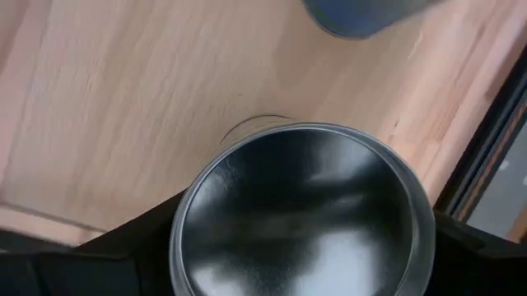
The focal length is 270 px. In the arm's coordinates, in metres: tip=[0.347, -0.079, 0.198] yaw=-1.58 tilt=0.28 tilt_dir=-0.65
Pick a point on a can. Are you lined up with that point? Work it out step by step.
Can: pixel (300, 215)
Where the gripper would land: (287, 195)
Gap right in the image: about -0.004 m
Gap up in the image: about 0.003 m
Image right, in the arm's axes = (cos(yaw), sin(yaw)) = (cos(-1.58), sin(-1.58)) = (-0.009, -1.000)
Image up, in the arm's axes = (-sin(yaw), cos(yaw)) = (1.000, -0.009)
Move = gap right * image right + gap up * image up = -0.004 * (-0.009, -1.000) + 0.003 * (1.000, -0.009) = (0.003, 0.004) m
New position = tip + move = (0.347, -0.079) + (0.003, 0.004) = (0.350, -0.075) m
Distance to move = sqrt(0.003^2 + 0.004^2) = 0.005 m
Lined up (within 0.02 m)? 0.005 < 0.02, so yes
